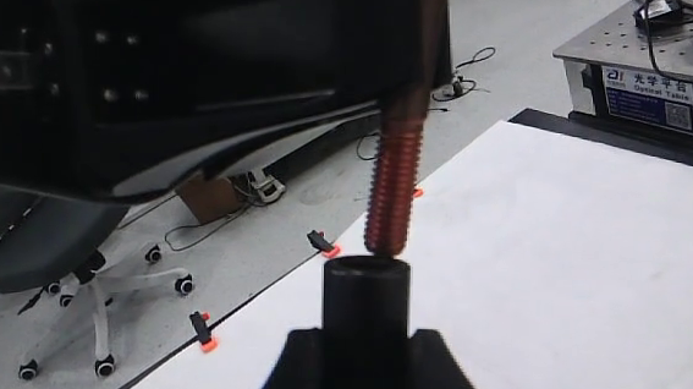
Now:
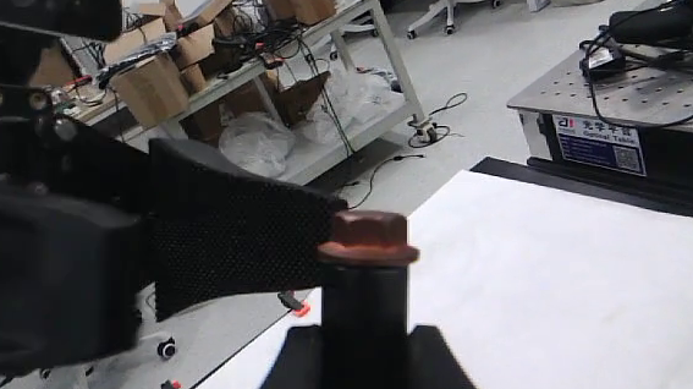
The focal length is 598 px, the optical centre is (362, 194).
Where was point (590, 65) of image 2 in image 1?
[648, 15]
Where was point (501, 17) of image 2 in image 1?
out of view
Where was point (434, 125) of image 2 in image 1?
[460, 78]
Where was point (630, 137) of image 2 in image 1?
[684, 93]
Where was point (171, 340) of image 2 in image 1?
[189, 277]
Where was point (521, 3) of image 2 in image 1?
out of view
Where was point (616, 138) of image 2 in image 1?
[669, 94]
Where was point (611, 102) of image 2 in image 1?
[667, 55]
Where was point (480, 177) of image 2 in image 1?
[520, 129]
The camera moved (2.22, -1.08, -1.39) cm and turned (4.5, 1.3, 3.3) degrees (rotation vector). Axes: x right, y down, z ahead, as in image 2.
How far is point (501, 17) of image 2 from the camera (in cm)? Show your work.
Match in image 1: out of view, so can't triangulate
Estimated depth ≈ 278.4 cm
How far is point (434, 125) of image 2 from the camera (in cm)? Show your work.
Match in image 1: (460, 78)
Lens distortion: small
Without the rotation = (460, 78) rotated by (-4.5, -1.3, -3.3) degrees = (440, 121)
Shift in x = 440 − 434 = 6 px, too small to triangulate
Estimated depth ≈ 215.8 cm
